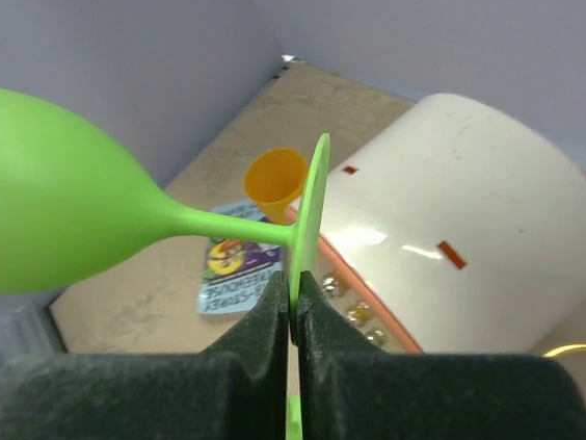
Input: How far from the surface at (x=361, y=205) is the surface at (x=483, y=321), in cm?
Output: around 11.7 centimeters
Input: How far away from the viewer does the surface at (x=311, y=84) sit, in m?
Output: around 0.819 meters
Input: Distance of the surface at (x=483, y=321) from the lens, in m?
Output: around 0.270 meters
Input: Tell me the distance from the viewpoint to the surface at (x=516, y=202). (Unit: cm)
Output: around 27.4 centimeters
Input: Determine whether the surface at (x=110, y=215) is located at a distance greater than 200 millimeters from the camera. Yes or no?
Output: no
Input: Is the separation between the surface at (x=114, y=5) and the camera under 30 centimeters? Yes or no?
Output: no
